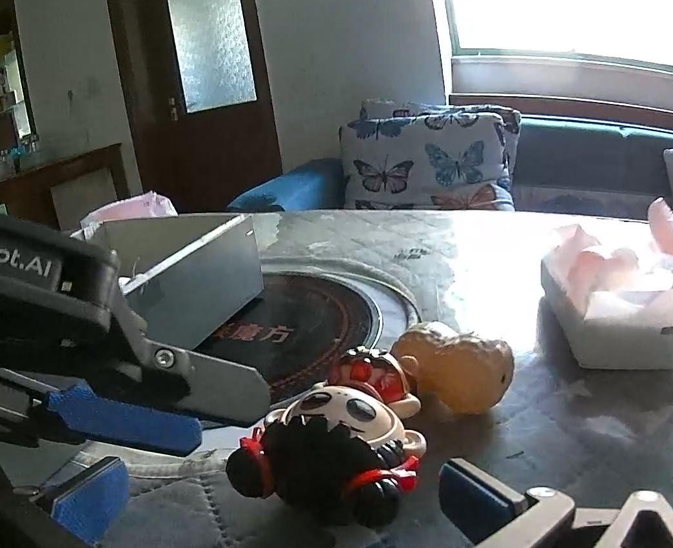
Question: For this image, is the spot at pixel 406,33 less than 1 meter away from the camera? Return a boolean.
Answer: false

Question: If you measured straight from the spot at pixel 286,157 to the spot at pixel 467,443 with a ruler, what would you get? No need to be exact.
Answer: 207 centimeters

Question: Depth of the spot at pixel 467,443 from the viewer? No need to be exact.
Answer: 22 centimeters

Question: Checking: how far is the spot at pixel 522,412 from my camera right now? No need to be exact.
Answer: 24 centimeters

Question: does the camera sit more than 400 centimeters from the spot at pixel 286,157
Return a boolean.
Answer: false

